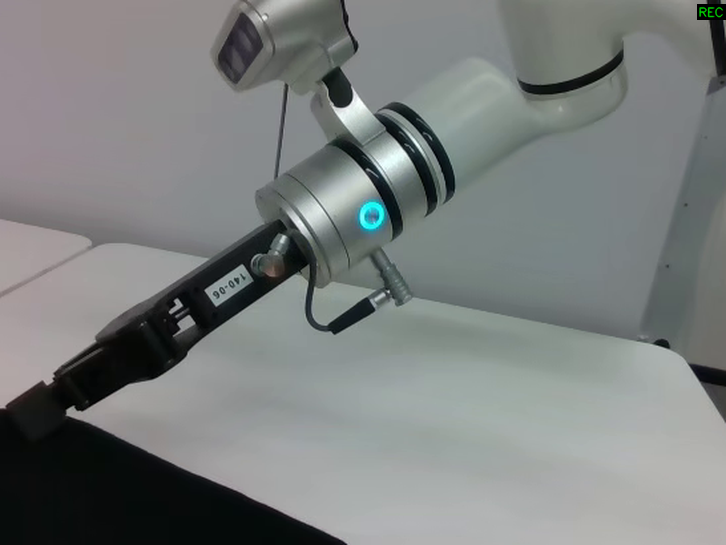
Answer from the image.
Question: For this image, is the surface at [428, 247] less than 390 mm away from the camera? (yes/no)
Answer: no

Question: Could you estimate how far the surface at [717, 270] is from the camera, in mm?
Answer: 2287

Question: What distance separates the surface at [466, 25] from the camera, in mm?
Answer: 773

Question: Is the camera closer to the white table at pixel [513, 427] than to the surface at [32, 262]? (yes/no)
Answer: yes

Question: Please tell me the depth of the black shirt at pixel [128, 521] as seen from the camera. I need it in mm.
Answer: 389

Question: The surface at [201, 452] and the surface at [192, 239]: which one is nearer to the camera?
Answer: surface at [201, 452]

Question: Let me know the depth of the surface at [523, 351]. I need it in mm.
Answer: 720

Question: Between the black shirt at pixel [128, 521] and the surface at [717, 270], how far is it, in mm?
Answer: 2201

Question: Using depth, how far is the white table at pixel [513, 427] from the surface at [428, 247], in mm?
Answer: 289

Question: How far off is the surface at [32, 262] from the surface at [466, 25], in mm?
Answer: 456

